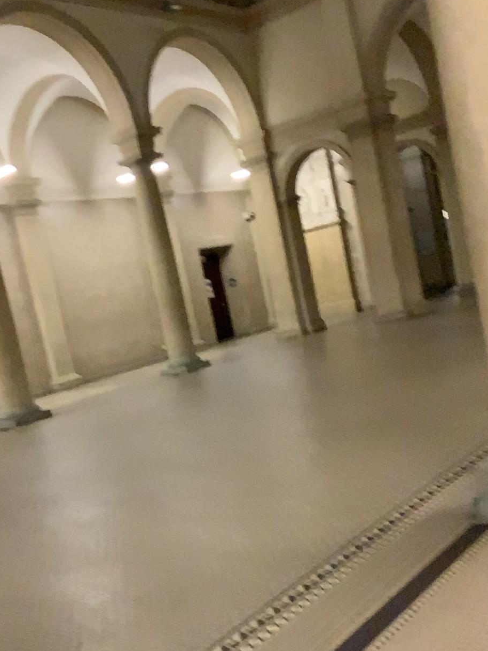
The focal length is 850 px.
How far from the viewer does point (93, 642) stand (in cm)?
360

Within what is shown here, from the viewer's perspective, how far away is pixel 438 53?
417 centimetres

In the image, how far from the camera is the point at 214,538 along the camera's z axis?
4670mm

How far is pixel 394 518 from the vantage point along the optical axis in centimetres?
455

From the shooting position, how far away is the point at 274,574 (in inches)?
157

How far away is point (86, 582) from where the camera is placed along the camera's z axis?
440 cm

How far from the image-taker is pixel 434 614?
10.5 feet
